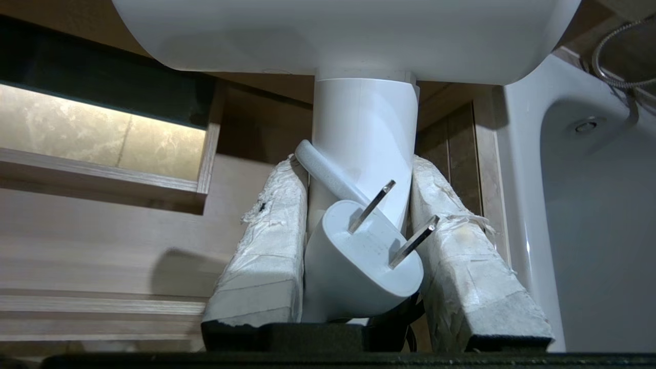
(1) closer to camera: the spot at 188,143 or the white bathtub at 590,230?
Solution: The spot at 188,143.
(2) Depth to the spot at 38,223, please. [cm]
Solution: 51.5 cm.
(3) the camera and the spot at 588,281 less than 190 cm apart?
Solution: Yes.
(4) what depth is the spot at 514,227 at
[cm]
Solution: 50.1 cm.
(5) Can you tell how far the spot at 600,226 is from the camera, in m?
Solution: 1.014 m.
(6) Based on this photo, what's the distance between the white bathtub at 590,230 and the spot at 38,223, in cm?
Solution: 140.3 cm.
